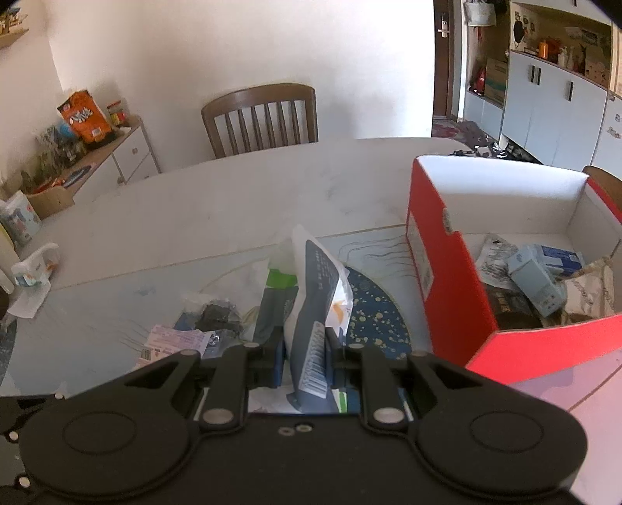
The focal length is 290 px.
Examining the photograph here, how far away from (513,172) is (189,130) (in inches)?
47.10

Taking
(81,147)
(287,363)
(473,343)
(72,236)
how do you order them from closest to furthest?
1. (287,363)
2. (473,343)
3. (72,236)
4. (81,147)

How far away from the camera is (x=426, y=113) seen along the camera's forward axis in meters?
1.114

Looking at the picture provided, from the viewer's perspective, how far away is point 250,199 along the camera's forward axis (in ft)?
1.455

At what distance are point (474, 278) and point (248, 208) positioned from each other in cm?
34.1

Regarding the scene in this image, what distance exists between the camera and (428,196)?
24.3 centimetres

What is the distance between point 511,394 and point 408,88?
1324 millimetres

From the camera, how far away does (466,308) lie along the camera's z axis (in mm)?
169

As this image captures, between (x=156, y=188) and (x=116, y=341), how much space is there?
36.0 cm

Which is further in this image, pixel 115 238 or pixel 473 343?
pixel 115 238

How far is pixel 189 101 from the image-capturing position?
3.236 feet

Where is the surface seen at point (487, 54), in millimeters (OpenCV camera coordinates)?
(1732, -1994, 1769)

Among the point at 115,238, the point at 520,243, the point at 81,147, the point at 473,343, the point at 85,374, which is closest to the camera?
the point at 473,343

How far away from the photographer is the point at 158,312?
0.309 meters

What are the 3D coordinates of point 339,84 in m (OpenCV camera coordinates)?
(0.143, -0.742, 1.016)

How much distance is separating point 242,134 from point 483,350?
118.9cm

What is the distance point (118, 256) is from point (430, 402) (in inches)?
18.37

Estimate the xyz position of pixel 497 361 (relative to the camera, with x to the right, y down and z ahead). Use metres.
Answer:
(0.129, 0.064, 0.155)

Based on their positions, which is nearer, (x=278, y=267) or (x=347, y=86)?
(x=278, y=267)

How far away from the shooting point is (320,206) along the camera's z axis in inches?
16.04

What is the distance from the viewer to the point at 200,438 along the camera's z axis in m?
0.048

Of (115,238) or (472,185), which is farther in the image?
(115,238)

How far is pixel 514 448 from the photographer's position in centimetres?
3.7
